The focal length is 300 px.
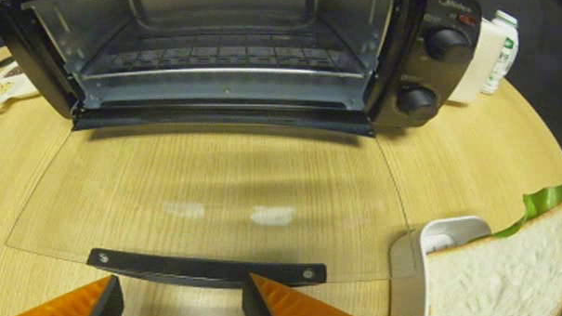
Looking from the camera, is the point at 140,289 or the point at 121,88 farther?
the point at 121,88

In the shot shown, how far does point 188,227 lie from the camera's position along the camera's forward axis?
23.2 centimetres

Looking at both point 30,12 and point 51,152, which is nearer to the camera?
point 30,12

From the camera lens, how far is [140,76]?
0.893 ft

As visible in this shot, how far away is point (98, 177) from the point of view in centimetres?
25.5

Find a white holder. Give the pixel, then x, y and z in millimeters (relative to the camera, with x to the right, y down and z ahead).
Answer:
(411,269), at (100, 85, 193)

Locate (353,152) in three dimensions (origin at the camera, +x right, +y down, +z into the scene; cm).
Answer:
(7.1, -0.6, 29.1)

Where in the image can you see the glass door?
[207,200]

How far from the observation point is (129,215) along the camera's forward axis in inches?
9.18

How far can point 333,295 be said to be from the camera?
0.21 meters

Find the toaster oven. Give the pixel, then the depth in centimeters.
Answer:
[234,45], 34.8 centimeters

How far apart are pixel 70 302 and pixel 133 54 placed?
1.074 ft

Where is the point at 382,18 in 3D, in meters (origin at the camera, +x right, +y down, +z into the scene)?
(0.086, -0.119, 0.201)

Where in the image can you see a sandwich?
[499,278]

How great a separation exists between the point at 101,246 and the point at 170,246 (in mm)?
61

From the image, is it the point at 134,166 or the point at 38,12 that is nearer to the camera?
the point at 38,12

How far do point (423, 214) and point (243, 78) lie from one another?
0.724 ft

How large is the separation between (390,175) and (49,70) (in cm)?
33.0

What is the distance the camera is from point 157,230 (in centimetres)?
22.6

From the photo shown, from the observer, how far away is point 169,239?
8.77 inches

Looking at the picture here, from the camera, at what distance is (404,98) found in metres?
0.24
